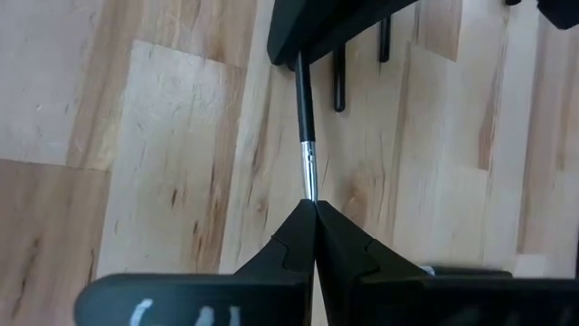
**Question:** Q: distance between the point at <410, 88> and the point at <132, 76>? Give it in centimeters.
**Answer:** 14.0 centimeters

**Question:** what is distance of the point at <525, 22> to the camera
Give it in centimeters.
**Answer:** 21.4 centimeters

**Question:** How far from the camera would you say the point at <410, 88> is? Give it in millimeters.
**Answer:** 167 millimeters

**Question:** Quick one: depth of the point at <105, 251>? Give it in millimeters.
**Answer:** 105 millimeters

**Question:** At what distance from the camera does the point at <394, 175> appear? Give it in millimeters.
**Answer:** 163 millimeters

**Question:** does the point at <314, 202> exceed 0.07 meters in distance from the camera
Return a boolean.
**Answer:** true

